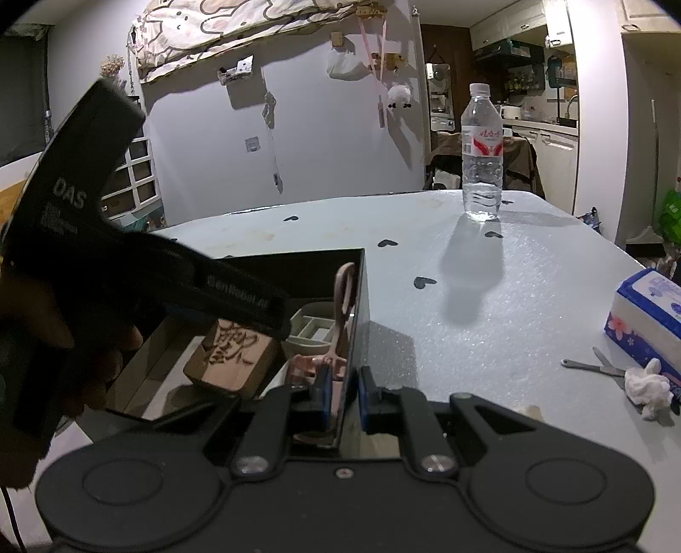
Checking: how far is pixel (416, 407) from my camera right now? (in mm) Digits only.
79
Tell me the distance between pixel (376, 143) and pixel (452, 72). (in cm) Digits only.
235.7
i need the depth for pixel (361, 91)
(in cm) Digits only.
97.3
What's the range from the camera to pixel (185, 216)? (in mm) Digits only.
1202
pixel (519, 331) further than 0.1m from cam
yes
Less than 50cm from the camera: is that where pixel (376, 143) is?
no
